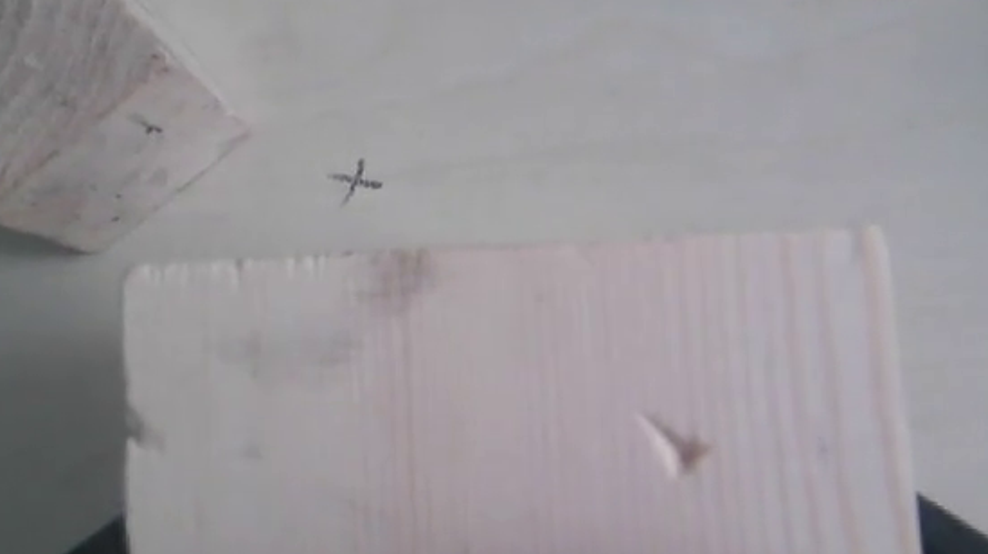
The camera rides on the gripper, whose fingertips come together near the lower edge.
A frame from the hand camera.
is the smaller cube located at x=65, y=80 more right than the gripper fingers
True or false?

false

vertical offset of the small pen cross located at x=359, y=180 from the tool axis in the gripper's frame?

up 0.03 metres

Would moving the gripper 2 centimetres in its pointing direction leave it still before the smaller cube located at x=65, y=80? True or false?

true

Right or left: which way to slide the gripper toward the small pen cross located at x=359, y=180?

left

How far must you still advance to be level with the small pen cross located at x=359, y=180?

~0.07 metres

